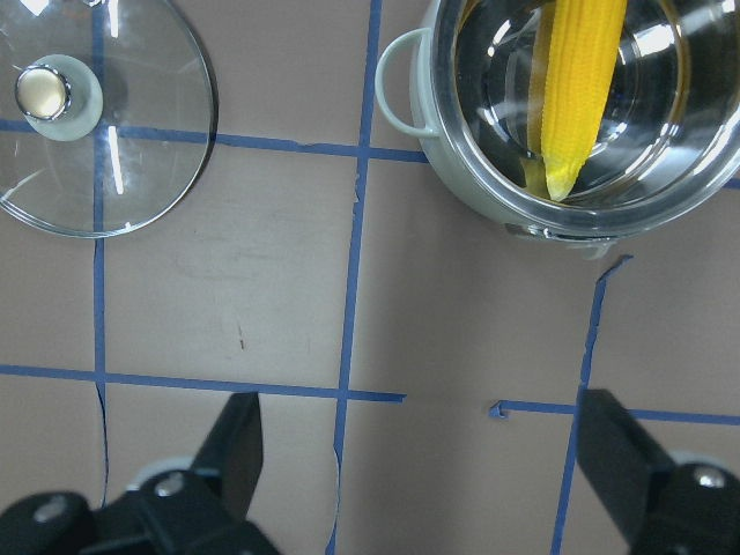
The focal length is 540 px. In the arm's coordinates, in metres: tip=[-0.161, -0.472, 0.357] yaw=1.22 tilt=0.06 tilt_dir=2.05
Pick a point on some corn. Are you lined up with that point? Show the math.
Corn: pixel (586, 26)
Going straight down, the gripper lands at: (385, 255)
Offset right in the image ≈ 0.150 m
Offset up in the image ≈ 0.182 m
Image right, in the arm's axes = (cos(yaw), sin(yaw)) = (cos(1.22), sin(1.22)) = (0.344, 0.939)
Image up, in the arm's axes = (-sin(yaw), cos(yaw)) = (-0.939, 0.344)
Move = offset right × image right + offset up × image up = 0.150 × (0.344, 0.939) + 0.182 × (-0.939, 0.344) = (-0.119, 0.203) m
Goal = tip + move = (-0.161, -0.472) + (-0.119, 0.203) = (-0.280, -0.269) m
Length of the move = √((-0.119)² + 0.203²) = 0.235 m
Lined up (within 0.02 m)? 0.235 ≥ 0.02, so no
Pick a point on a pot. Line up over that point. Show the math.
Pot: pixel (666, 150)
Going straight down, the gripper lands at: (385, 255)
Offset right in the image ≈ 0.225 m
Offset up in the image ≈ 0.091 m
Image right, in the arm's axes = (cos(yaw), sin(yaw)) = (cos(1.22), sin(1.22)) = (0.344, 0.939)
Image up, in the arm's axes = (-sin(yaw), cos(yaw)) = (-0.939, 0.344)
Move = offset right × image right + offset up × image up = 0.225 × (0.344, 0.939) + 0.091 × (-0.939, 0.344) = (-0.008, 0.243) m
Goal = tip + move = (-0.161, -0.472) + (-0.008, 0.243) = (-0.169, -0.229) m
Length of the move = √((-0.008)² + 0.243²) = 0.243 m
Lined up already (within 0.02 m)? 0.243 ≥ 0.02, so no
